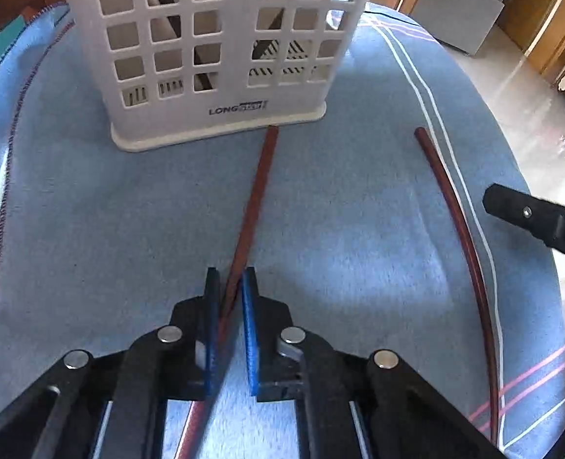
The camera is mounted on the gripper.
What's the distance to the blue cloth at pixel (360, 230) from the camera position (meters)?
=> 0.161
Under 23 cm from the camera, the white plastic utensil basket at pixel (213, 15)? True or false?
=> true
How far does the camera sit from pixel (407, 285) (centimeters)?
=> 15.4
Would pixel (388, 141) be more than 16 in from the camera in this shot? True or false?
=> false
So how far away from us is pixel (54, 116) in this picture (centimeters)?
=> 13.5
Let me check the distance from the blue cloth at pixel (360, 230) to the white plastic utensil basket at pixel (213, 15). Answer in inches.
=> 5.0
